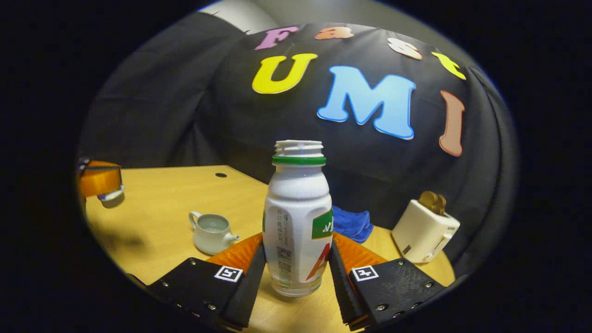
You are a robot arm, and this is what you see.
Point (225,210) is at a depth of 36.1 cm.
Taking point (373,234) as the reference, point (304,89) is farther away by 11.0 cm.
In this image, the depth of point (204,130) is roughly 64.9 cm.
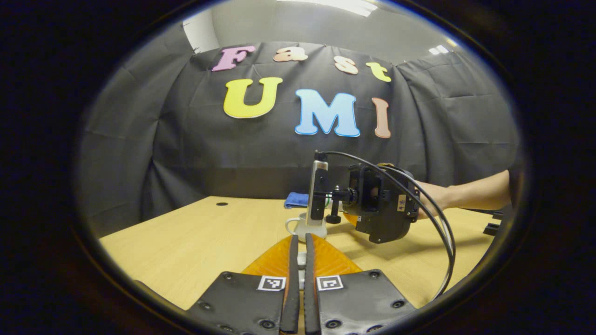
The table at (186,246) is at a depth of 23.1 cm.
Taking point (251,237) as the reference, point (351,80) is farther away by 44.6 cm.
In this image, the depth of the folded blue cloth at (295,200) is roughly 67.5 cm.
